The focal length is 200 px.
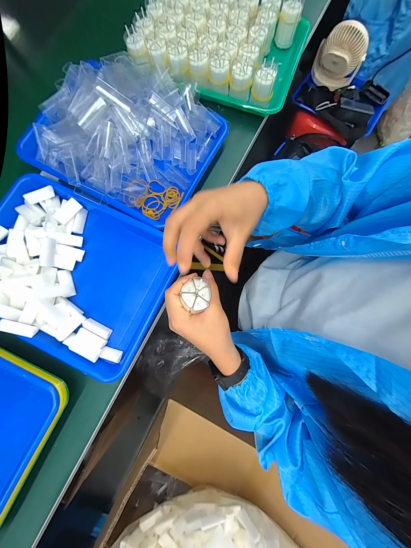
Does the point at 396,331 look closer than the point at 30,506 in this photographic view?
Yes

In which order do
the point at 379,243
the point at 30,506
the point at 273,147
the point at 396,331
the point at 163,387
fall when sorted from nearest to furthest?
the point at 396,331
the point at 379,243
the point at 30,506
the point at 273,147
the point at 163,387

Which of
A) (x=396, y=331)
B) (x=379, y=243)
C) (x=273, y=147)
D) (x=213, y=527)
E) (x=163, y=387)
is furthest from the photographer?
(x=163, y=387)

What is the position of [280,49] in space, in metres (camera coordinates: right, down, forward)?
(0.163, -0.488, 0.444)

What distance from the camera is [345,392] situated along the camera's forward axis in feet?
0.64

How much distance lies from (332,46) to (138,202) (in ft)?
3.03

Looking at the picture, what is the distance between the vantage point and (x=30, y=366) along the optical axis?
30.6 cm

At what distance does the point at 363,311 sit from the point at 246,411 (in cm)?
20.4

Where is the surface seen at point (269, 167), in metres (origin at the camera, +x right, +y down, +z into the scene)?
(0.083, -0.139, 0.265)

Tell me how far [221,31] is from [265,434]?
0.68 metres

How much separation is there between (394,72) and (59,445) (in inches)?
63.71

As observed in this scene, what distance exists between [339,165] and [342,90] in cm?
76.3

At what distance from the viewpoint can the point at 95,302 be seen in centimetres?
35.5

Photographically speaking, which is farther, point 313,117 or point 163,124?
point 313,117

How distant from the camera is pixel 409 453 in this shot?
5.40 inches

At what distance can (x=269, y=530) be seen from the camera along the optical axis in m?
0.41

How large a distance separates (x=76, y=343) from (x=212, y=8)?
2.128 ft

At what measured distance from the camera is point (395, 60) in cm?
80.3

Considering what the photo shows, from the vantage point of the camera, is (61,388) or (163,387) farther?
(163,387)

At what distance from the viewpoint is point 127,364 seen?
12.46 inches

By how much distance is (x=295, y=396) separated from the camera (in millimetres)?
258

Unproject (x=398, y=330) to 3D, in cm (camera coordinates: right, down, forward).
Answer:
(17.5, 5.1, 18.5)

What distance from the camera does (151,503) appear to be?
1.974ft
